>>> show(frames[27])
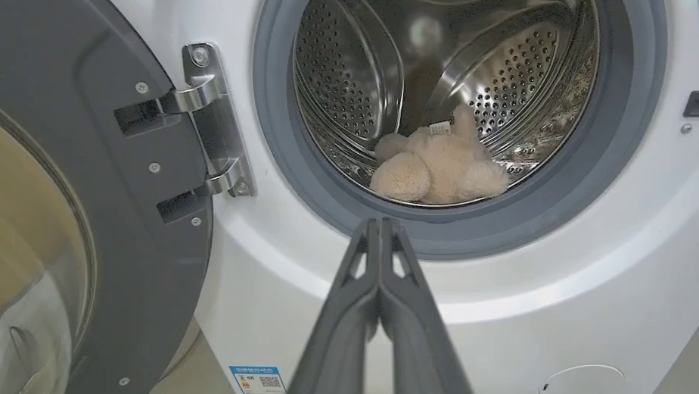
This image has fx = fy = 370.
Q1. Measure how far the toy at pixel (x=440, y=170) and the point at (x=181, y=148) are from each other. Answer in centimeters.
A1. 31.5 cm

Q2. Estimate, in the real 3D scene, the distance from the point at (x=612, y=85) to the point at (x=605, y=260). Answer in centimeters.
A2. 18.2 cm

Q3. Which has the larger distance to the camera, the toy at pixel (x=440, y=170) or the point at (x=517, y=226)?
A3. the toy at pixel (x=440, y=170)

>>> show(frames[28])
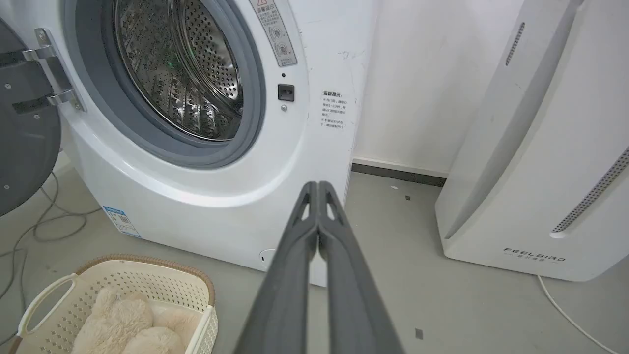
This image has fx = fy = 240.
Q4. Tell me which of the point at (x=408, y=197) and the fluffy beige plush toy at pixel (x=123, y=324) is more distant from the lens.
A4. the point at (x=408, y=197)

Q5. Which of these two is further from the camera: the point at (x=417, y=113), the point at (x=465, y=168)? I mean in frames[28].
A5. the point at (x=417, y=113)

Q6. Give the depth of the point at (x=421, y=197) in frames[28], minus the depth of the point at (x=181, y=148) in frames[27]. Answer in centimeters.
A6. 58.0 cm

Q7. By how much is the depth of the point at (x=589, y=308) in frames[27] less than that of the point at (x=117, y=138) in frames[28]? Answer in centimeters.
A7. 7.8 cm

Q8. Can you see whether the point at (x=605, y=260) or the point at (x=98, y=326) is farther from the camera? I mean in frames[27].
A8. the point at (x=605, y=260)

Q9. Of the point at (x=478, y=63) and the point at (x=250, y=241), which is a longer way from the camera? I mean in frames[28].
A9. the point at (x=478, y=63)

